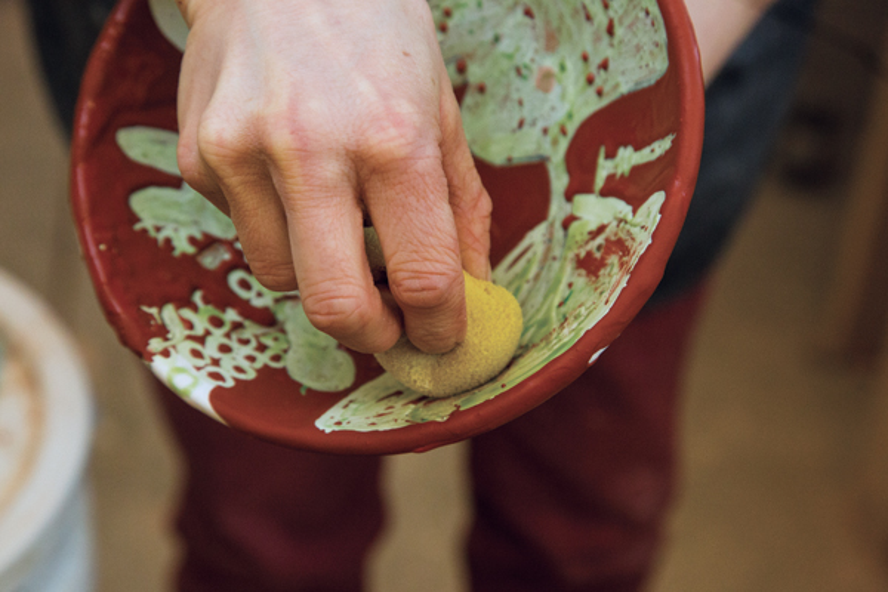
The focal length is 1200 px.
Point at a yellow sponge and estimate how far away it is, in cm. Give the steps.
Position in the image: (466, 354)
Edge pixels: (404, 385), (520, 307)
Apparent span = √((520 - 404)² + (385 - 307)²) = 140 px
True span ≈ 4.6 cm
Depth = focal length × true span / apparent span = 1200 × 4.6 / 140 = 39.4 cm
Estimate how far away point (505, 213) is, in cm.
45.7
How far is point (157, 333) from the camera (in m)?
0.411
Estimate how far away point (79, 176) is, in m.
0.426
